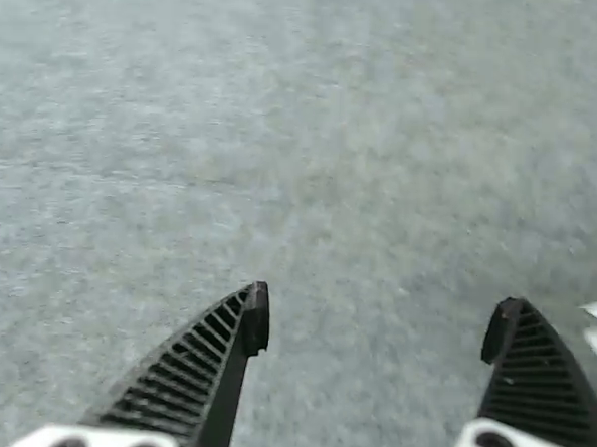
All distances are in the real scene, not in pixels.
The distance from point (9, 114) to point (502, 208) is 34 centimeters.
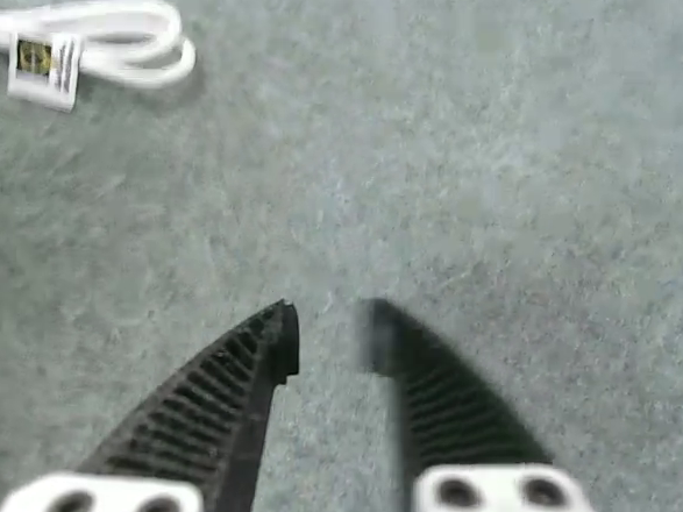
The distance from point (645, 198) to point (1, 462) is 31 centimeters.
